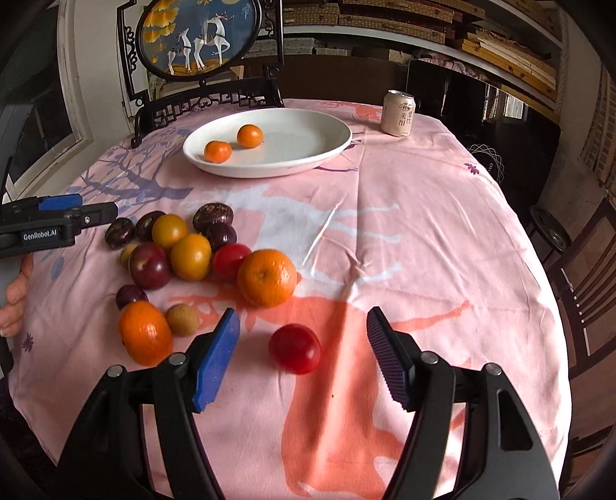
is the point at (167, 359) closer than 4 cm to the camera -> no
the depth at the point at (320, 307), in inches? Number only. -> 6.7
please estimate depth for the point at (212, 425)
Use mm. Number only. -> 108
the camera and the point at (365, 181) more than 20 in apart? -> no
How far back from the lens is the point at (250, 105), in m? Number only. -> 0.510
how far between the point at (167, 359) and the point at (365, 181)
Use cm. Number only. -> 27.6
